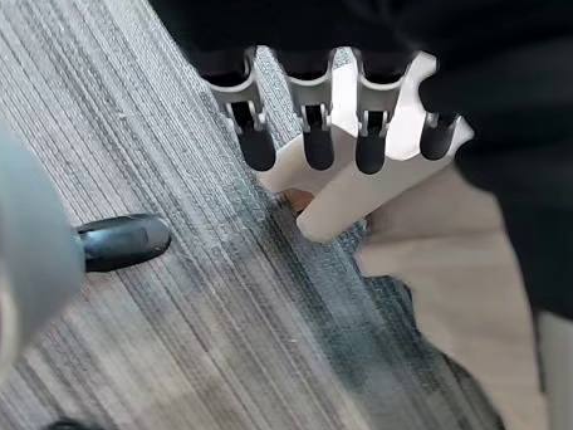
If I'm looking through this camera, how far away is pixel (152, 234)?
I'd say 50.7 cm.

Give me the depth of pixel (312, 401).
The depth is 55.1 cm.

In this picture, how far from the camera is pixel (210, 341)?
53.1 cm from the camera.

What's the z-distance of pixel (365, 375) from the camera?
Estimated at 56.3 cm.

